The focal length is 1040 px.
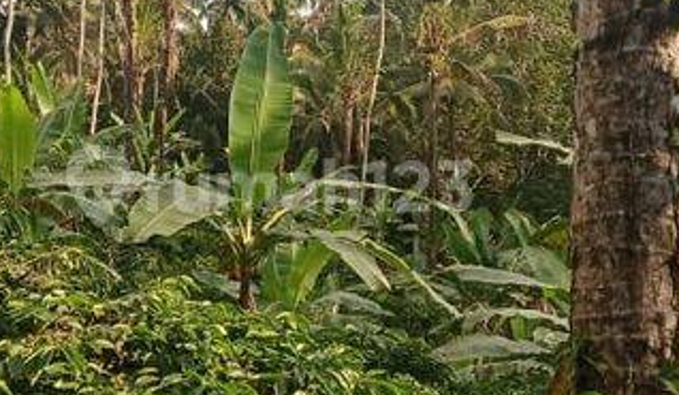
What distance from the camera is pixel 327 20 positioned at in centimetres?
2904

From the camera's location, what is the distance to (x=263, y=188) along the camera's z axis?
5341 mm

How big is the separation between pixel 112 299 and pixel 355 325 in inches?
62.7

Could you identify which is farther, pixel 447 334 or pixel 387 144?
pixel 387 144

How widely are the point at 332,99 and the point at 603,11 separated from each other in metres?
21.2

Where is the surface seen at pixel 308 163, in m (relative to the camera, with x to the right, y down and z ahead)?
(-0.23, -0.25, 7.61)

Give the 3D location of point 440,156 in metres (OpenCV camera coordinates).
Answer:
(2.13, -0.86, 22.21)

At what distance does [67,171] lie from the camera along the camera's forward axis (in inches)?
230

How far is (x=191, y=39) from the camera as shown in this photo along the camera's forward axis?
29586mm

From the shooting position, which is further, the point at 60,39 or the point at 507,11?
the point at 60,39

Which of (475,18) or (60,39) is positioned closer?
(475,18)

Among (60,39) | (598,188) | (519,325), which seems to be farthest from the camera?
(60,39)

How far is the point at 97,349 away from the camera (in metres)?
3.72

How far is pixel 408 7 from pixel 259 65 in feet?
62.0

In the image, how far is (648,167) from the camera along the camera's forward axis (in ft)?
8.08

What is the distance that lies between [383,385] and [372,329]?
1.73 meters

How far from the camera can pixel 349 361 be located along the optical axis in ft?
12.4

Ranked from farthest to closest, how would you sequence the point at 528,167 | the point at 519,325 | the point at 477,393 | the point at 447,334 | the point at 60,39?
the point at 60,39 > the point at 528,167 > the point at 447,334 > the point at 519,325 > the point at 477,393

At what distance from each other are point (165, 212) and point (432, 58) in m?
13.6

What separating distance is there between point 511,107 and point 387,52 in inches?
150

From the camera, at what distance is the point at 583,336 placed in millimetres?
2498

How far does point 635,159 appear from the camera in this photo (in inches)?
96.9

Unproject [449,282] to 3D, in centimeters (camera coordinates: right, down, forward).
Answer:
(81, 64, 783)
